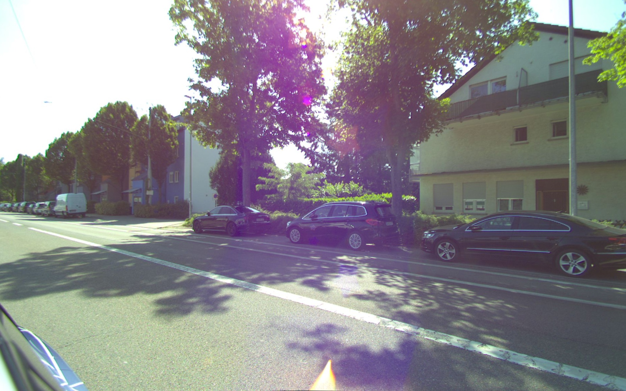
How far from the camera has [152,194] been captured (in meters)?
32.0

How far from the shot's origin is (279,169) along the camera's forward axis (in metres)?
24.2

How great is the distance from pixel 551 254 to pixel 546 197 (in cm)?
1018

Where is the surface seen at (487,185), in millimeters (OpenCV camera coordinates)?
(9733, -456, 17664)

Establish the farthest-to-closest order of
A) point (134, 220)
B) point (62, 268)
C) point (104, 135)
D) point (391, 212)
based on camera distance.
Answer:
point (104, 135)
point (134, 220)
point (391, 212)
point (62, 268)

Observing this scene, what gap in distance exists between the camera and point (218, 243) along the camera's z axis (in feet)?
41.0

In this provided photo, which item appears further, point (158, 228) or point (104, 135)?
point (104, 135)

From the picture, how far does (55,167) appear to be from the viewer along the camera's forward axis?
168 feet

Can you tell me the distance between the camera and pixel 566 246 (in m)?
7.15

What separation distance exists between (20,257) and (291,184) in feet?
53.3

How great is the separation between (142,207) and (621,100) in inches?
1408

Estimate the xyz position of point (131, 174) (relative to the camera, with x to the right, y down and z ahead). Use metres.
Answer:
(-24.06, -2.70, 44.22)

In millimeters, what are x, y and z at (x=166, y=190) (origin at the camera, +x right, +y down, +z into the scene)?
(-16124, -474, 37085)

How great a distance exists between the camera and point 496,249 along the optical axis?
26.4 ft

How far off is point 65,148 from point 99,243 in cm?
5252

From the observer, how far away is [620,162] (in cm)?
1294

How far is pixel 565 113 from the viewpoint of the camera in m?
15.2

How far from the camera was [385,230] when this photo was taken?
10.5 metres

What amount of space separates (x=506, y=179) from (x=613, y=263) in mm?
11366

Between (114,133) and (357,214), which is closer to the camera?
(357,214)

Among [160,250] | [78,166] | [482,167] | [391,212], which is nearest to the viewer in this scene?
[160,250]

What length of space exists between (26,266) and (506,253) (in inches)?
440

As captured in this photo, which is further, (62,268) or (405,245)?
(405,245)
